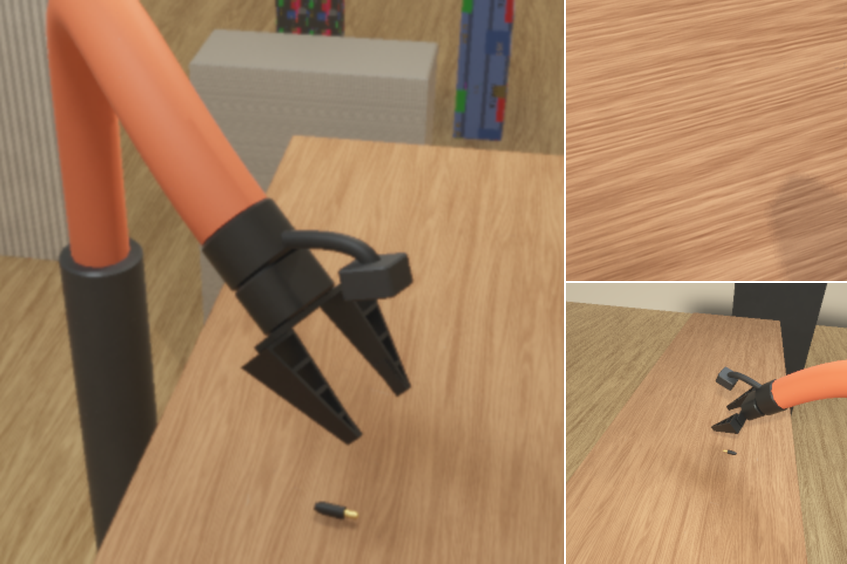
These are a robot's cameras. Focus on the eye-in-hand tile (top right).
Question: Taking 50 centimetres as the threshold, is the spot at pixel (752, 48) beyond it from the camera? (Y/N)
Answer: N

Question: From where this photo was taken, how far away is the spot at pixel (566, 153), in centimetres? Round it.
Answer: 22 centimetres

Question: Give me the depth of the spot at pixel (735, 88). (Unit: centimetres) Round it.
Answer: 24 centimetres

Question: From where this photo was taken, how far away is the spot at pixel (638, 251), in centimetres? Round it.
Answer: 21 centimetres

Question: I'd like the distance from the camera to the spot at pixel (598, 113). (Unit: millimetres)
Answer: 223 millimetres

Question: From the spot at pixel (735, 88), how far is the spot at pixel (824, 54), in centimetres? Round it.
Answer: 5 centimetres

